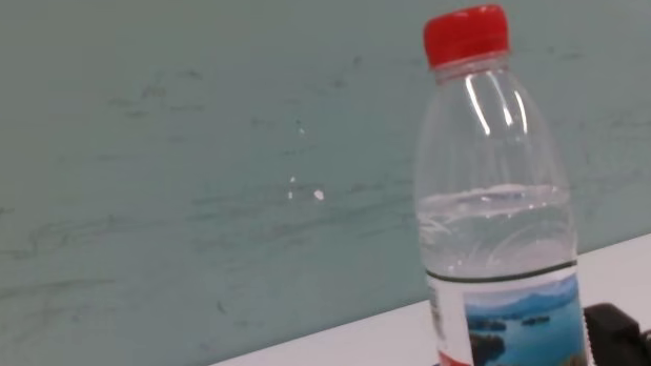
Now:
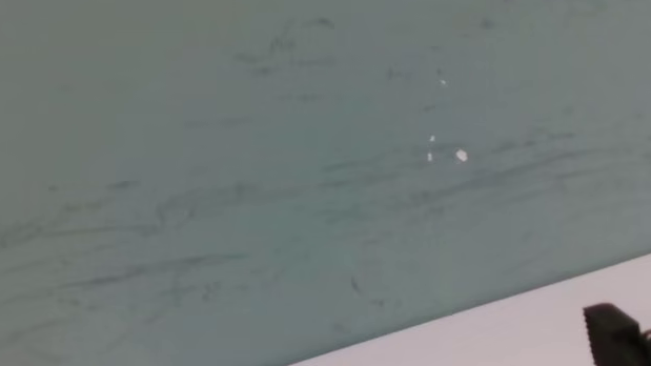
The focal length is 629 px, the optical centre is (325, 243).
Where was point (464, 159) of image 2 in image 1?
[321, 198]
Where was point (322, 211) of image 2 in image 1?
[190, 241]
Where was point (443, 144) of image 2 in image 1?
[302, 185]
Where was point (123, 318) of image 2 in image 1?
out of view
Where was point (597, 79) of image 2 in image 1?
[436, 134]
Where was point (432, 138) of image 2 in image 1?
[293, 179]
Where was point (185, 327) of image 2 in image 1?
[55, 347]
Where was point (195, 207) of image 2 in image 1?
[67, 235]
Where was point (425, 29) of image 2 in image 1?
[285, 85]
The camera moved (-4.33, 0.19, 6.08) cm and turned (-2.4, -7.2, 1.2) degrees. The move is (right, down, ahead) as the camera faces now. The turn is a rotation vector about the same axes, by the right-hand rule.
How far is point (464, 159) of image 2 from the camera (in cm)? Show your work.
In image 1: (321, 198)
Lens distortion: small
With the camera's turn undone = (321, 198) rotated by (2.4, 7.2, -1.2) degrees = (399, 170)
Disparity in x = 399 - 464 = -65 px
Pixels from centre = 399 - 325 = 74 px
Depth = (focal length * move right - pixels from centre * move ahead) / disparity = (629 * (-4.33) - 74 * 6.08) / (-65) = (-2723.57 - 449.92) / (-65) = -3173.49 / (-65) = 48.8 cm
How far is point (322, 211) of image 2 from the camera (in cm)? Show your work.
In image 1: (190, 241)
Lens distortion: small
With the camera's turn undone = (190, 241) rotated by (2.4, 7.2, -1.2) degrees = (271, 217)
Disparity in x = 271 - 322 = -51 px
Pixels from centre = 271 - 325 = -54 px
Depth = (focal length * move right - pixels from centre * move ahead) / disparity = (629 * (-4.33) - (-54) * 6.08) / (-51) = (-2723.57 - (-328.32)) / (-51) = -2395.25 / (-51) = 47.0 cm
